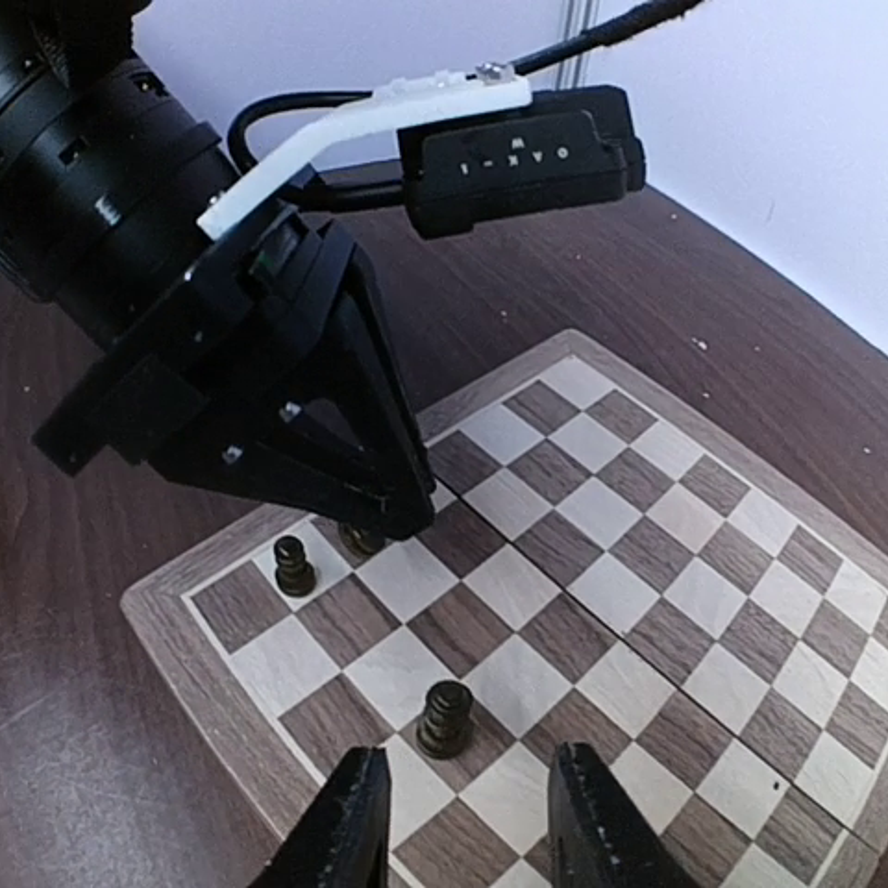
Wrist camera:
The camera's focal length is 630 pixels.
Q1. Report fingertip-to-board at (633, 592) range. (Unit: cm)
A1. 17.1 cm

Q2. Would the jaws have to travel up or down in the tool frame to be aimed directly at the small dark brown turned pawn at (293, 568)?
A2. down

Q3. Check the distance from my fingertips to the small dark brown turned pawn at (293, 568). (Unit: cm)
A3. 14.4 cm

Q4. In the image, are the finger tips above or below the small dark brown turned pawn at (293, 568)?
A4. below

